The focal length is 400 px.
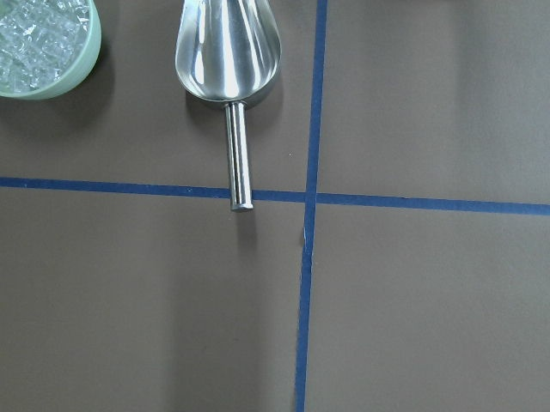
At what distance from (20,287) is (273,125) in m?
0.30

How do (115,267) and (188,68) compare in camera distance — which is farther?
(115,267)

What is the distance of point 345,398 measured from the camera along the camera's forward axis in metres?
0.36

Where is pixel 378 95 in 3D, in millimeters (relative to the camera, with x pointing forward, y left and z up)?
(384, -99, 105)

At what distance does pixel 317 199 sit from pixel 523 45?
24.6 centimetres

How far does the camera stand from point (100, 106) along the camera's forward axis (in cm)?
40.2

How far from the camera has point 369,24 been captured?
38.9cm

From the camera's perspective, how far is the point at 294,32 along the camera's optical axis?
0.39 m

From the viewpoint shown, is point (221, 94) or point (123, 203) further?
point (123, 203)

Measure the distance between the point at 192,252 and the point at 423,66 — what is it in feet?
0.94

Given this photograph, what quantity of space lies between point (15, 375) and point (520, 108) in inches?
21.65

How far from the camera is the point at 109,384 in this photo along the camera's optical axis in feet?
1.25

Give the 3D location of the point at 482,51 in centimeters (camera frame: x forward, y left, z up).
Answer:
(38.0, -19.8, 14.7)

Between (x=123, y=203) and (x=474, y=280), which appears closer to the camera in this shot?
(x=474, y=280)

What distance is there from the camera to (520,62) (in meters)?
0.38

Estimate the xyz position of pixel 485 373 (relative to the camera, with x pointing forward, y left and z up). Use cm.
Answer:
(35.8, -18.9, -15.3)

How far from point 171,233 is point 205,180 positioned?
6.2cm

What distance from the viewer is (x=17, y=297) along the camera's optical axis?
393mm

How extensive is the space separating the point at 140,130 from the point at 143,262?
0.13 meters

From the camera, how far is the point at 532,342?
0.36m

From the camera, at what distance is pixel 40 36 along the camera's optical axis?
0.37 m
